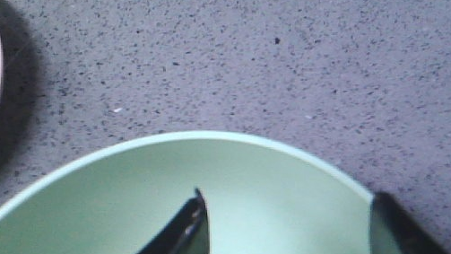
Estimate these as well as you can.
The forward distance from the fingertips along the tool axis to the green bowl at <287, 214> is 0.080 meters.
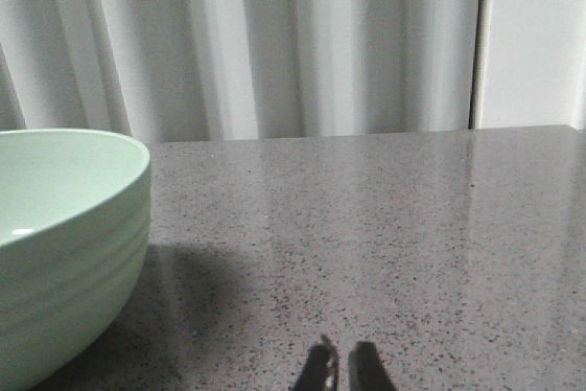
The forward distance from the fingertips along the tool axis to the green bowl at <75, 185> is 0.216 meters.
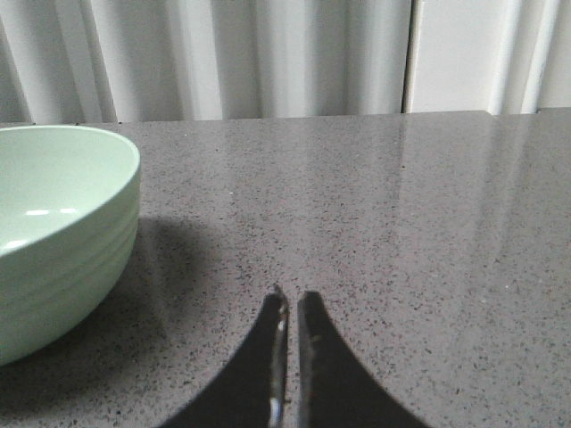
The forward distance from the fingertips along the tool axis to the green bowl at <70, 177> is 0.223 meters.
